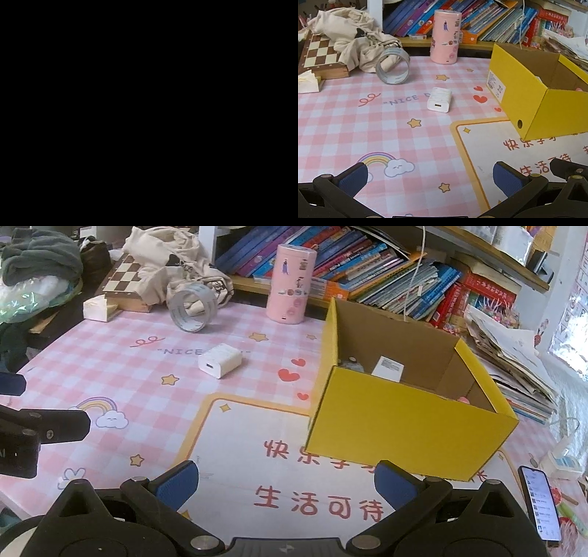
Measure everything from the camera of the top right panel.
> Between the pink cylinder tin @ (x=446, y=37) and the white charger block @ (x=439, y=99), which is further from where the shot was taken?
pink cylinder tin
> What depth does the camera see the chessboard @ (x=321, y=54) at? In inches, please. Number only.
18.1
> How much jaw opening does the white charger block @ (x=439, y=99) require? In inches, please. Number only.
1.8
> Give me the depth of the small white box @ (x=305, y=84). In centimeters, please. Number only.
41.3
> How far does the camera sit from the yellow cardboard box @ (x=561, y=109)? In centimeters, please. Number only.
31.0
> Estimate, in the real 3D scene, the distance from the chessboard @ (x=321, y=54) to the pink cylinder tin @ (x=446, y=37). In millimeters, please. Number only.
366
